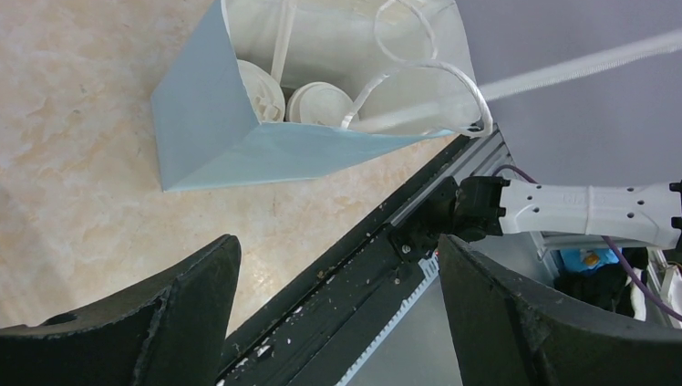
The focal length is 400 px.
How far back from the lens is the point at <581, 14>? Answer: Looks like 65.9 centimeters.
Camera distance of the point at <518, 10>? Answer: I'd estimate 71.6 centimeters.
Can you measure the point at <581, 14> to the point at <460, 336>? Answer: Around 73.8 centimeters.
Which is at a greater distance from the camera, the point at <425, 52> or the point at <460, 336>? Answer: It would be the point at <425, 52>.
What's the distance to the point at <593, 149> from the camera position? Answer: About 75.8 centimeters.
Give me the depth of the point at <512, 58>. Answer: Somewhere near 76.8 centimeters.
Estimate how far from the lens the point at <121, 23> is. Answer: That's 43.7 centimeters.
